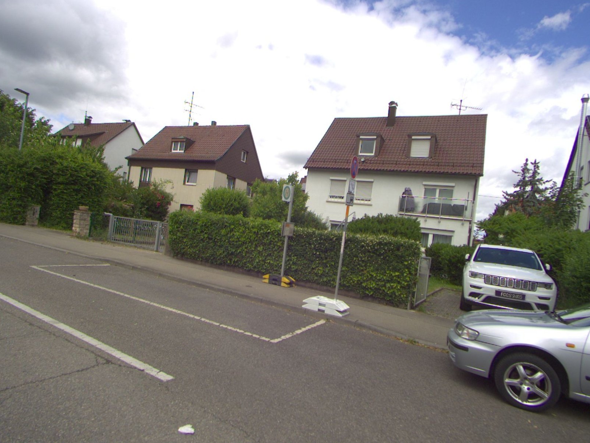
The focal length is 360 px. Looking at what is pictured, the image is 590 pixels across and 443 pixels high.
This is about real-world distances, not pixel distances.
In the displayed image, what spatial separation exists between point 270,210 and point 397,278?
10561mm

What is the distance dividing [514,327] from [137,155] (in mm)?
34412

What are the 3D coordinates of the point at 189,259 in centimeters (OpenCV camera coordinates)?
(-340, 118, 1154)

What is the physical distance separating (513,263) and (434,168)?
12.3 m

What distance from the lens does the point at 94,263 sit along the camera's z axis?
951cm

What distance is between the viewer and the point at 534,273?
8.72 meters

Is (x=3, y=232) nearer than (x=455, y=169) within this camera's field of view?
Yes

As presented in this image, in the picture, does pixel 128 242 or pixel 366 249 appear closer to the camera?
pixel 366 249

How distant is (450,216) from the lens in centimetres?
2024

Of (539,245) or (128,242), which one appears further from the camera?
(128,242)

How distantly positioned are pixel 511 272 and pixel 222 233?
7412mm

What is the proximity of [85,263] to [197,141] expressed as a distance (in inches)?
982

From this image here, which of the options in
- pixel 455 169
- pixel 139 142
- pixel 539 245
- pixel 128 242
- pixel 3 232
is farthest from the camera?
pixel 139 142

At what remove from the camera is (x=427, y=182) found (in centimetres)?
2260

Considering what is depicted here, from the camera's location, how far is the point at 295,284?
9676mm

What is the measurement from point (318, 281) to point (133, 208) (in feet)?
65.0

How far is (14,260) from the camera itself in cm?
845

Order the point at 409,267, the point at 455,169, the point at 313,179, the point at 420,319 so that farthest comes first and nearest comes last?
the point at 313,179
the point at 455,169
the point at 409,267
the point at 420,319

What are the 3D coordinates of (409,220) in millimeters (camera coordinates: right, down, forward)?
(5435, -14, 17632)

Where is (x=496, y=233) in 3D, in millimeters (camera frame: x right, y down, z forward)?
(8215, 497, 15303)

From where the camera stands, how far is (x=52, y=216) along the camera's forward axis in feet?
57.4

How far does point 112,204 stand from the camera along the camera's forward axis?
67.2 ft

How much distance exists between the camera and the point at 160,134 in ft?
117
